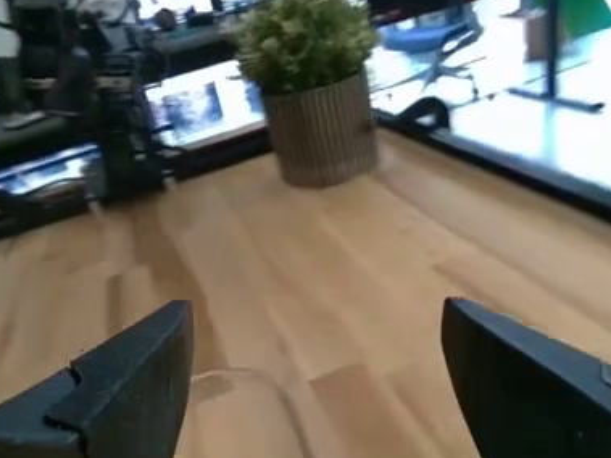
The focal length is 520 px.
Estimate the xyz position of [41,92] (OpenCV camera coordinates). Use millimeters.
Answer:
(-273, -141, 519)

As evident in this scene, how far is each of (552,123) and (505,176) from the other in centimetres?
289.6

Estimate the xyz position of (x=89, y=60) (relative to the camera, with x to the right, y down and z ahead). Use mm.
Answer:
(-222, -173, 521)

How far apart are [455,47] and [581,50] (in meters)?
0.934

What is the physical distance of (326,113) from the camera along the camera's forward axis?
1.888 ft

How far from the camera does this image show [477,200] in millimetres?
512

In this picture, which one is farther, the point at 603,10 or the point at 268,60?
the point at 603,10

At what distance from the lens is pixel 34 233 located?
68.1 centimetres

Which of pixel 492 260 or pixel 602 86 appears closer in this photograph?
pixel 492 260

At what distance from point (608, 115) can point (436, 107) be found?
2840 mm

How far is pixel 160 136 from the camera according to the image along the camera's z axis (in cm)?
73.8

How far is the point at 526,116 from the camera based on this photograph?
3305mm

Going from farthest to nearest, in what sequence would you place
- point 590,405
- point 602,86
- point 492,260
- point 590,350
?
1. point 602,86
2. point 492,260
3. point 590,350
4. point 590,405

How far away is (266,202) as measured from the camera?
2.008ft

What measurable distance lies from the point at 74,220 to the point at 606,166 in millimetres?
2515

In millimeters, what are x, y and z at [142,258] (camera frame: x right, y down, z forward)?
(-175, 32, 547)

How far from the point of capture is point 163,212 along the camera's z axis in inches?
25.67

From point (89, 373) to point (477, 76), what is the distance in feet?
13.310

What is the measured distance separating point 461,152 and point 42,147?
0.818m

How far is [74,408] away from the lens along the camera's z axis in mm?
59

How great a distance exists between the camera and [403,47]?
3.677 meters

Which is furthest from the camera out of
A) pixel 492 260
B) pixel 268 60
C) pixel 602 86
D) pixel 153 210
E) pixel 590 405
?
pixel 602 86
